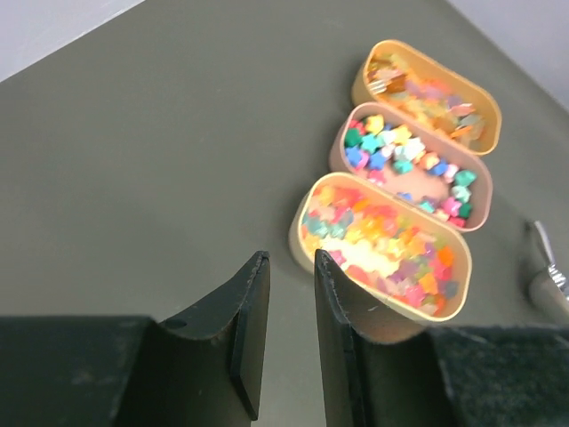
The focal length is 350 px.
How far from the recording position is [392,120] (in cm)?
40.4

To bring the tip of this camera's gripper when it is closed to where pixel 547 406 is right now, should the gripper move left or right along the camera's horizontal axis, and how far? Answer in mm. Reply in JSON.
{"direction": "right", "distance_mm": 21}

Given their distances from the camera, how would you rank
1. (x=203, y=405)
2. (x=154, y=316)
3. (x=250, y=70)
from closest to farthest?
1. (x=203, y=405)
2. (x=154, y=316)
3. (x=250, y=70)

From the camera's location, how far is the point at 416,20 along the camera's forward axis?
1.693ft

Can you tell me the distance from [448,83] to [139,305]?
1.470 ft

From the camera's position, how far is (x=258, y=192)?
1.204ft

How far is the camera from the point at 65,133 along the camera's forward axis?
12.97 inches

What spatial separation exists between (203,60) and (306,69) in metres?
0.12

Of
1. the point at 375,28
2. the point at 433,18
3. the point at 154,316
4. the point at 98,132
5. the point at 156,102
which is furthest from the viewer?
the point at 433,18

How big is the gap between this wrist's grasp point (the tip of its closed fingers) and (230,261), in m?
0.20

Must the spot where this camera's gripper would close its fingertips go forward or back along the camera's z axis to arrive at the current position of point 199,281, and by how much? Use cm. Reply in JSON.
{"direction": "forward", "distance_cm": 17.6}

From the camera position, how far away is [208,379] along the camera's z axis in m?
0.06

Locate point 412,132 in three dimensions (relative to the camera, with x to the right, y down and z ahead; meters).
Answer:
(0.146, -0.096, 0.407)

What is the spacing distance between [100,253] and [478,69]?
1.856 feet

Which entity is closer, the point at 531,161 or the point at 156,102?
the point at 156,102

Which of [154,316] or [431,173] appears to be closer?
[154,316]

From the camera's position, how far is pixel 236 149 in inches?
14.75

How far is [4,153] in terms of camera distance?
1.016 ft

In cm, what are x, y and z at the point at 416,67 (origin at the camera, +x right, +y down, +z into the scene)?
(16.5, -19.0, 44.6)

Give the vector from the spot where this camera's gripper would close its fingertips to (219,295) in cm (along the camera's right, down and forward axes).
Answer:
(-2.0, 0.3, -5.4)

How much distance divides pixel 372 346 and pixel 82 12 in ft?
1.42

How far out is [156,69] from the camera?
37.5 cm

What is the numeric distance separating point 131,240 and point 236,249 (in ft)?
0.32

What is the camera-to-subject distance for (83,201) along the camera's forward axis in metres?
0.32

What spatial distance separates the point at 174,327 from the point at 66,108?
35.5 centimetres

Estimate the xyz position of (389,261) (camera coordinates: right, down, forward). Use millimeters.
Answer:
(109, 52, 377)

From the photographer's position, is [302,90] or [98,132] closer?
[98,132]
